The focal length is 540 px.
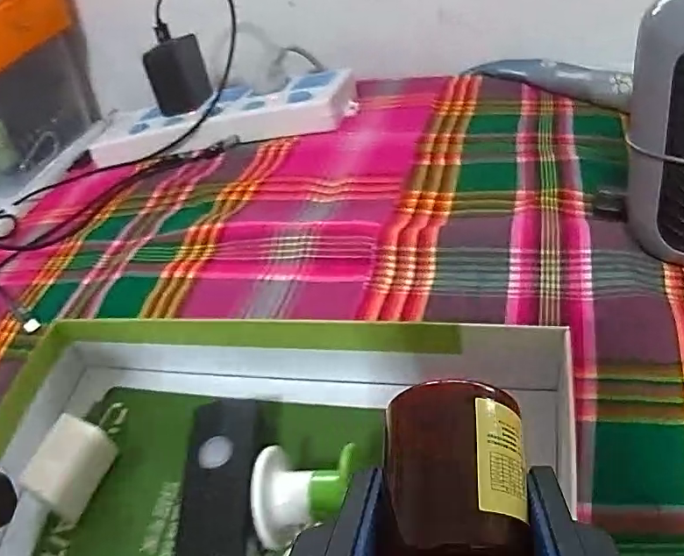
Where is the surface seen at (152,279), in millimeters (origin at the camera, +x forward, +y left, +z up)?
(307, 113, 2)

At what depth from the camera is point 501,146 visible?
0.34 metres

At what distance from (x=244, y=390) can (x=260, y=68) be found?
1.347 ft

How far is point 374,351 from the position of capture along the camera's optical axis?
7.78 inches

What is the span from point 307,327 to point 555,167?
0.651 feet

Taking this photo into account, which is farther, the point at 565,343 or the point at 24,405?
the point at 24,405

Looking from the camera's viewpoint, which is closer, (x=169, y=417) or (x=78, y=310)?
(x=169, y=417)

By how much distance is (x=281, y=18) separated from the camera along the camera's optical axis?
0.49 m

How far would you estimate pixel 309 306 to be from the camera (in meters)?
0.26

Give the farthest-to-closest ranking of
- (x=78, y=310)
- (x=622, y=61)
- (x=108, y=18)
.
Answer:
1. (x=108, y=18)
2. (x=622, y=61)
3. (x=78, y=310)

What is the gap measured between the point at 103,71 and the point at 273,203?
0.43 meters

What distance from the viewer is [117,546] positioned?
0.594 ft

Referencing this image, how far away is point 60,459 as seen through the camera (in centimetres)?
19.5

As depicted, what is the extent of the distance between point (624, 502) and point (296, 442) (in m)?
0.12

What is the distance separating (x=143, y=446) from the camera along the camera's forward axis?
0.22m

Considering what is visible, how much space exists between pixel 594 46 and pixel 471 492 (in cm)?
44.1

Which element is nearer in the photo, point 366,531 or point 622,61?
point 366,531

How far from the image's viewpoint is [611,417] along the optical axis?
0.574ft

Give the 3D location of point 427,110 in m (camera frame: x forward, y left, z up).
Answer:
(0.407, -0.063, 0.133)

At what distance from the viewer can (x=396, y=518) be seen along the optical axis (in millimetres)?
92

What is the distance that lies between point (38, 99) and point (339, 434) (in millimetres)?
568

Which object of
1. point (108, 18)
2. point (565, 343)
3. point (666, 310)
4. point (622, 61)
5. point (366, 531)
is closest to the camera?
point (366, 531)

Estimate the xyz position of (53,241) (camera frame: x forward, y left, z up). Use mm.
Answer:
(369, 221, 33)
